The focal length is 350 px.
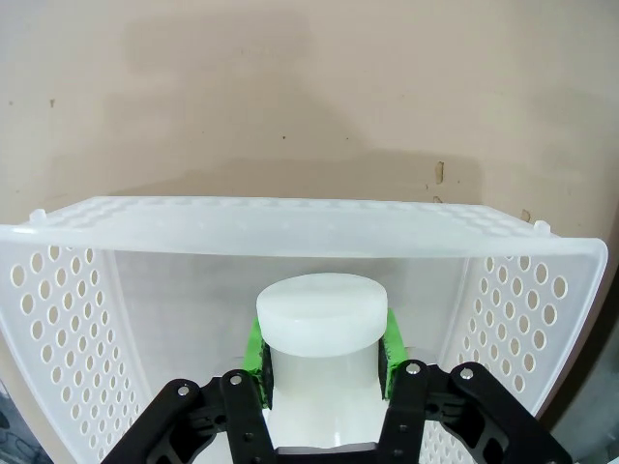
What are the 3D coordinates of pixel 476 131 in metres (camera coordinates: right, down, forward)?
(0.074, -0.047, 0.139)

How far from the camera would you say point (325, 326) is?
118 mm

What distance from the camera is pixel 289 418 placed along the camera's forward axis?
0.414 ft

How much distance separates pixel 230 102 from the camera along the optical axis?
0.130 m

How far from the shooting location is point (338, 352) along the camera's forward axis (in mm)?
119

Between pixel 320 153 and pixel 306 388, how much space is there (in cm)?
9.2

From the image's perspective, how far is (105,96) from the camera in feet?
0.407

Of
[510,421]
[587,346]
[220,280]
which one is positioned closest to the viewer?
[510,421]

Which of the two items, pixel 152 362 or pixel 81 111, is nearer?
pixel 81 111

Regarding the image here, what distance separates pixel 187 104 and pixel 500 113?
136 millimetres

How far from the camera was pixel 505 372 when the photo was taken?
0.443 ft

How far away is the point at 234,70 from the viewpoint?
126mm

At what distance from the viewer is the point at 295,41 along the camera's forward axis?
123 mm

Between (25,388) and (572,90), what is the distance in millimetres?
404

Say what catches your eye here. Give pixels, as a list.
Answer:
- basket [291, 227]

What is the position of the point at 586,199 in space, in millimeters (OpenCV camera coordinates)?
(157, -21, 153)

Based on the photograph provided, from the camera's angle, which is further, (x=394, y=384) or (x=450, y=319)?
(x=450, y=319)

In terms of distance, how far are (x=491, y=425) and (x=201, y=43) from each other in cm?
16.5
